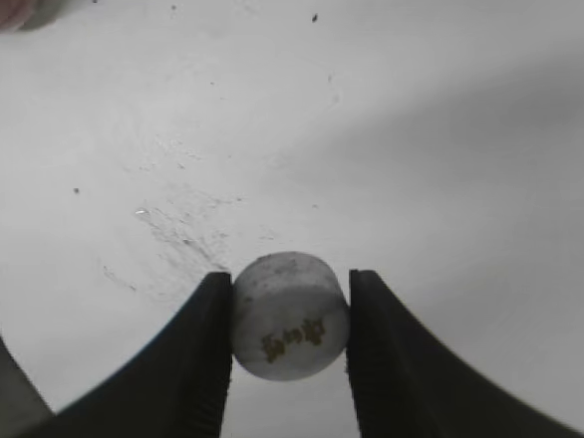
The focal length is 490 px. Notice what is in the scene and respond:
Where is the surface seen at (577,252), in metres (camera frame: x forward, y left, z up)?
(0.249, -0.145, -0.017)

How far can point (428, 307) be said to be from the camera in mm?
266

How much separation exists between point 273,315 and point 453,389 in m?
0.046

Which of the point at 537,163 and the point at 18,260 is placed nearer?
the point at 537,163

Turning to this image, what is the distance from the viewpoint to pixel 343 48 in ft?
0.759

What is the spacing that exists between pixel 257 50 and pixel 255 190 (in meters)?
0.070

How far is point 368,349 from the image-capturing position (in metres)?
0.095

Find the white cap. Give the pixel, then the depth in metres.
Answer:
[288,316], 0.109 metres

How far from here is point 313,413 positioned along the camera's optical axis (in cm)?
29.3

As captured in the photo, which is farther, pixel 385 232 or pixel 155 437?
pixel 385 232

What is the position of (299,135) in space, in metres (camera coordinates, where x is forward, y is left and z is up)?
(0.245, -0.004, 0.042)

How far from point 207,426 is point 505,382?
23.5 cm

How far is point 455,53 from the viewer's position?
22.8 cm

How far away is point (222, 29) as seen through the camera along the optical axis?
0.233m

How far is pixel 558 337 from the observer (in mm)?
263

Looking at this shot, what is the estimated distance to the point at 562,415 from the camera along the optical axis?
0.277 m

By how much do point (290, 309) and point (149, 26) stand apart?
183 mm

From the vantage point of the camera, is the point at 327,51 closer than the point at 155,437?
No
